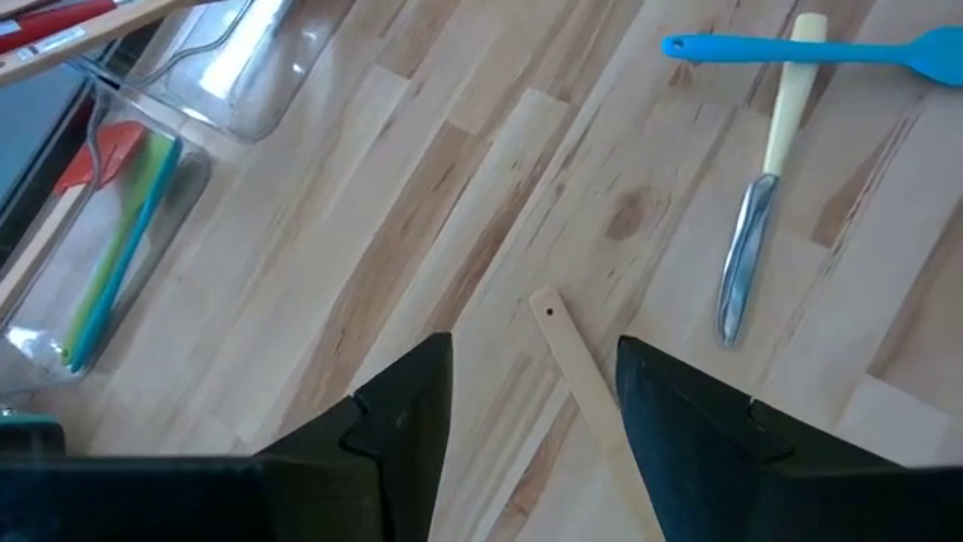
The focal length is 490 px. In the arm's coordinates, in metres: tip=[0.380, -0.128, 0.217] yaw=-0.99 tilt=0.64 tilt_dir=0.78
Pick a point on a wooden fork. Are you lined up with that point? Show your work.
Wooden fork: at (592, 387)
Spot straight below the gripper: (552, 396)
Error right in the picture ≈ 0.024 m
Error up in the picture ≈ 0.004 m
Picture right, in the arm's axes = (cos(yaw), sin(yaw)) = (cos(-0.99), sin(-0.99)) = (0.549, -0.836)
Picture up, in the arm's axes = (-sin(yaw), cos(yaw)) = (0.836, 0.549)
Move = error right × picture right + error up × picture up = 0.024 × (0.549, -0.836) + 0.004 × (0.836, 0.549) = (0.017, -0.018) m
Goal = tip + move = (0.380, -0.128) + (0.017, -0.018) = (0.397, -0.146) m
Length of the move = √(0.017² + (-0.018)²) = 0.025 m
Lined up (within 0.02 m)? 0.025 ≥ 0.02, so no
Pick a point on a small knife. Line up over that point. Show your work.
Small knife: at (748, 247)
Spot straight below the gripper: (552, 396)
Error right in the picture ≈ 0.123 m
Error up in the picture ≈ 0.085 m
Picture right, in the arm's axes = (cos(yaw), sin(yaw)) = (cos(-0.99), sin(-0.99)) = (0.549, -0.836)
Picture up, in the arm's axes = (-sin(yaw), cos(yaw)) = (0.836, 0.549)
Move = error right × picture right + error up × picture up = 0.123 × (0.549, -0.836) + 0.085 × (0.836, 0.549) = (0.139, -0.056) m
Goal = tip + move = (0.380, -0.128) + (0.139, -0.056) = (0.519, -0.184) m
Length of the move = √(0.139² + (-0.056)²) = 0.150 m
Lined up to begin with (within 0.02 m)? 0.150 ≥ 0.02, so no
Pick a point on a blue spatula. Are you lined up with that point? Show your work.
Blue spatula: at (822, 51)
Spot straight below the gripper: (552, 396)
Error right in the picture ≈ 0.172 m
Error up in the picture ≈ 0.196 m
Picture right, in the arm's axes = (cos(yaw), sin(yaw)) = (cos(-0.99), sin(-0.99)) = (0.549, -0.836)
Picture up, in the arm's axes = (-sin(yaw), cos(yaw)) = (0.836, 0.549)
Move = error right × picture right + error up × picture up = 0.172 × (0.549, -0.836) + 0.196 × (0.836, 0.549) = (0.258, -0.036) m
Goal = tip + move = (0.380, -0.128) + (0.258, -0.036) = (0.638, -0.164) m
Length of the move = √(0.258² + (-0.036)²) = 0.260 m
Lined up (within 0.02 m)? 0.260 ≥ 0.02, so no
